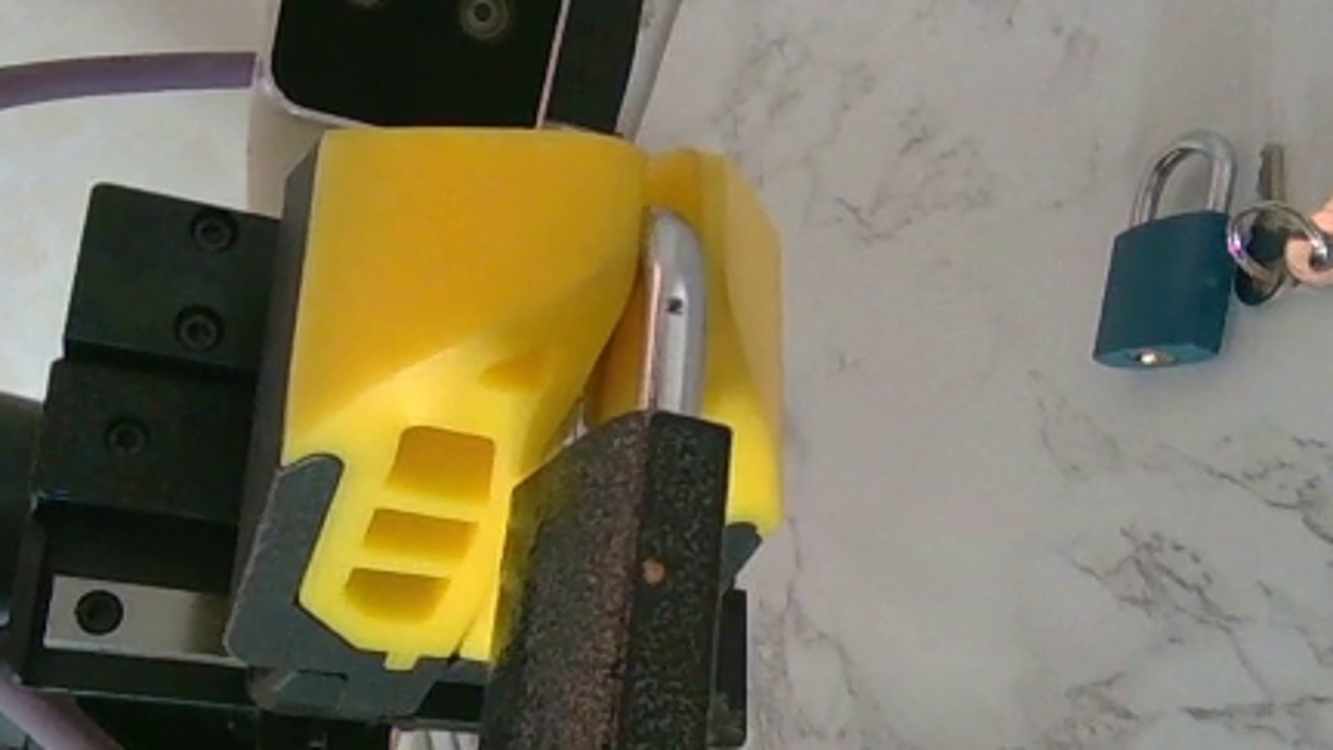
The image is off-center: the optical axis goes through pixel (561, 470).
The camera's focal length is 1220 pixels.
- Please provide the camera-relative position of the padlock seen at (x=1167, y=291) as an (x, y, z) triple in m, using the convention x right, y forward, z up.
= (0.106, 0.210, 0.031)
